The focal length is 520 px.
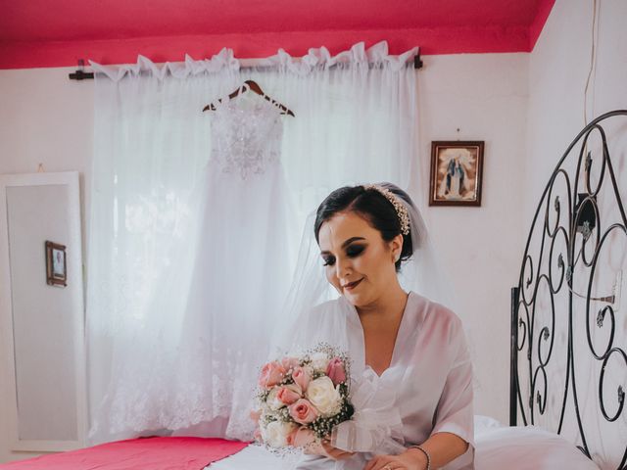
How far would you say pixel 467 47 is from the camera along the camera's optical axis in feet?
9.71

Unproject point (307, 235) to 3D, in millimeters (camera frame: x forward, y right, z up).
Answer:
(1885, -23, -2)

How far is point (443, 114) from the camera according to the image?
2.97 metres

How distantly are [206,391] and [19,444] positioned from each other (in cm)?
140

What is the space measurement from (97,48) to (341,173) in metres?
1.75

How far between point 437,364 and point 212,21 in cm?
234

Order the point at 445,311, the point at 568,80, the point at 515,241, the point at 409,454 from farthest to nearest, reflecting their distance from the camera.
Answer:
the point at 515,241 → the point at 568,80 → the point at 445,311 → the point at 409,454

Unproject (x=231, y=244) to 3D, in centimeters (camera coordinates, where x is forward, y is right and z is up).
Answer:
(294, -46, -5)

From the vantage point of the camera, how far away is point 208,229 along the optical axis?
9.59 ft

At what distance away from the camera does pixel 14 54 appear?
3316mm

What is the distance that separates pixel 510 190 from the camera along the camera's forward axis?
2920 mm

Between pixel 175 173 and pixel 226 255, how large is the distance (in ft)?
1.96

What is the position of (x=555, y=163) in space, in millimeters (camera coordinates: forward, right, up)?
(2279, 1067, 317)

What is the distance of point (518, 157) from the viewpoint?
2.91m

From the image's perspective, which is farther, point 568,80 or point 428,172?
point 428,172

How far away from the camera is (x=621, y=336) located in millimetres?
1463

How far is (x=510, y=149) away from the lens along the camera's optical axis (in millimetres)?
2920

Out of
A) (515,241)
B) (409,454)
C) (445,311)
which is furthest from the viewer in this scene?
(515,241)

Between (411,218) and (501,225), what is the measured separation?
138 centimetres

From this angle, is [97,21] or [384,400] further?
[97,21]

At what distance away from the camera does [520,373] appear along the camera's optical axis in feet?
9.18

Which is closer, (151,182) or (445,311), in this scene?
(445,311)

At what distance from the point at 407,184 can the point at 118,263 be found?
5.73ft
